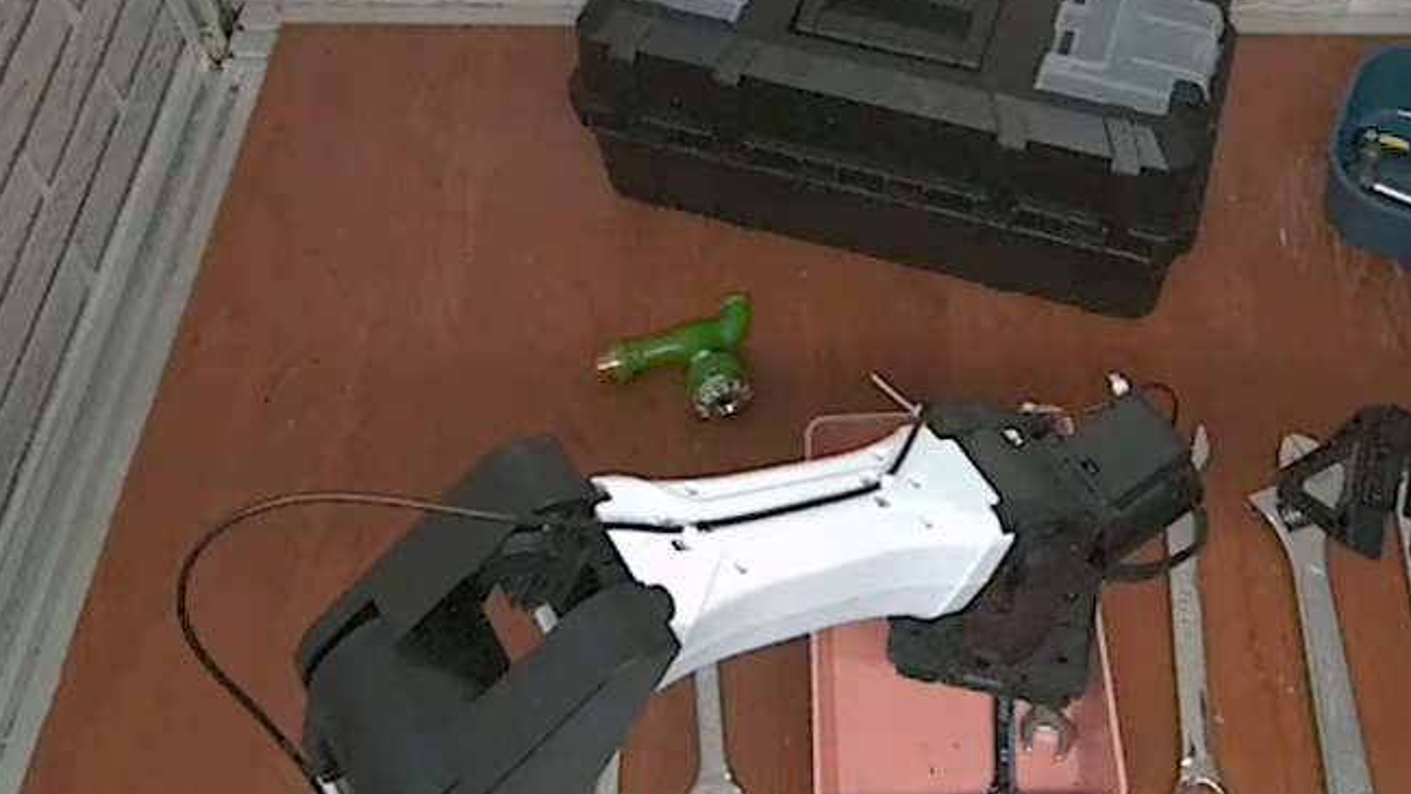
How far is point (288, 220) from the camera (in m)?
1.114
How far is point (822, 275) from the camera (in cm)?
107.8
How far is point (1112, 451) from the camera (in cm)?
72.0
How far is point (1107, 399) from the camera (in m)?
0.736
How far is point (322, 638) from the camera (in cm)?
51.8
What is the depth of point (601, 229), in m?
1.108
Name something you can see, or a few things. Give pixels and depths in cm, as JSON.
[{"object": "black plastic toolbox", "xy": [770, 57], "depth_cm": 97.2}]
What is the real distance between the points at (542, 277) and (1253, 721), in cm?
53.8
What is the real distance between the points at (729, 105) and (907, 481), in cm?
42.3
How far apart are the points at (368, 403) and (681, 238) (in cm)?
23.3
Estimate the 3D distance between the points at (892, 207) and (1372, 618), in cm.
37.6
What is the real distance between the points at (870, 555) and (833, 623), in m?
0.039
